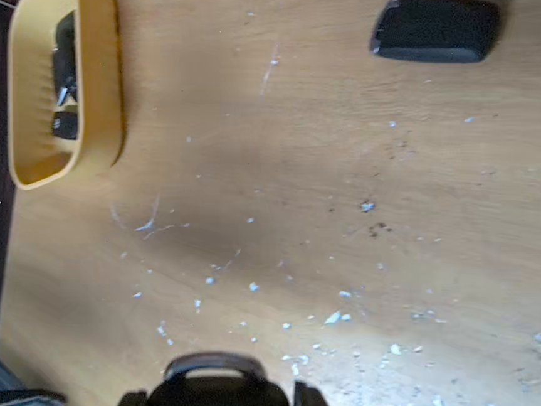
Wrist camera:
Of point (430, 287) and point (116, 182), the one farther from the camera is point (116, 182).
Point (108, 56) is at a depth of 457 mm.
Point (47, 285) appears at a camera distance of 547 mm.
